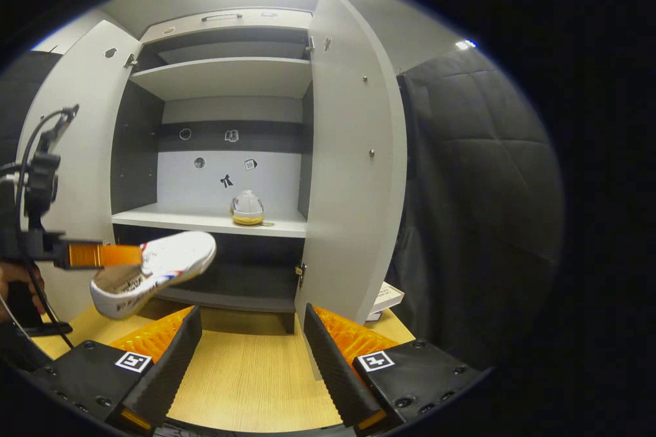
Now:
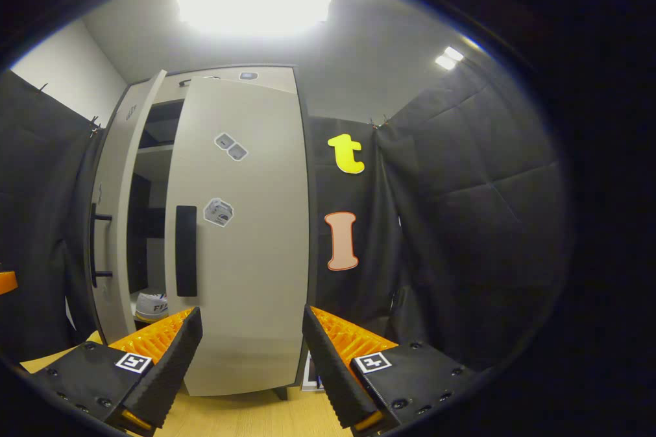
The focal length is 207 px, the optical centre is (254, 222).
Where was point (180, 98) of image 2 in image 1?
[205, 29]
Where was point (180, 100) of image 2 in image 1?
[206, 30]
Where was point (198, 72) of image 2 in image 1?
[220, 11]
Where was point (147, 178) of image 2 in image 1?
[161, 97]
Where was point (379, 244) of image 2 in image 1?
hidden
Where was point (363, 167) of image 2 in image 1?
hidden
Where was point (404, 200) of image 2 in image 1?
[415, 142]
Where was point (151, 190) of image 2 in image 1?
[165, 110]
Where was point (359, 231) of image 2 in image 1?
hidden
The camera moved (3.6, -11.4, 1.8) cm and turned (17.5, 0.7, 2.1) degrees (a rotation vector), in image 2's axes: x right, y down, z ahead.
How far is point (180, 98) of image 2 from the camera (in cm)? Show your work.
Same point in image 1: (205, 29)
Lens distortion: too large to triangulate
Depth by eye ≈ 42.8 cm
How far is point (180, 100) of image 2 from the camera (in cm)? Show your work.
Same point in image 1: (206, 30)
Lens distortion: too large to triangulate
Depth by eye ≈ 43.1 cm
